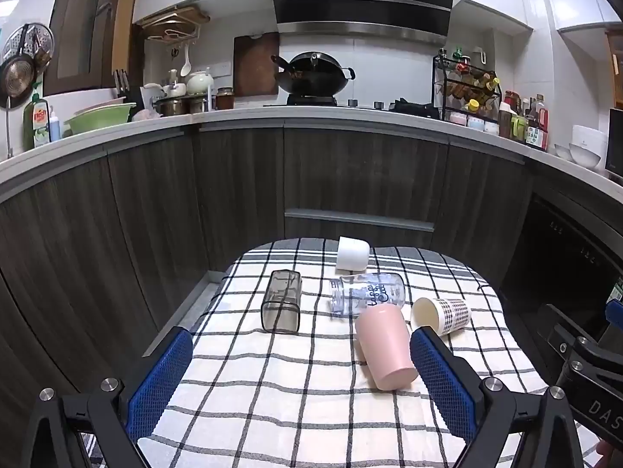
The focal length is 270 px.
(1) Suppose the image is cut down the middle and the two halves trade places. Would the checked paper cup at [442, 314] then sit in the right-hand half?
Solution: No.
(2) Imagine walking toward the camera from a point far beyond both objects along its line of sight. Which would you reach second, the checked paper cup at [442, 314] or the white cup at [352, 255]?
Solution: The checked paper cup.
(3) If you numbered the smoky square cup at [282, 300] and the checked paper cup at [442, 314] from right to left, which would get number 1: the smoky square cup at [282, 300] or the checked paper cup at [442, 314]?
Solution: The checked paper cup.
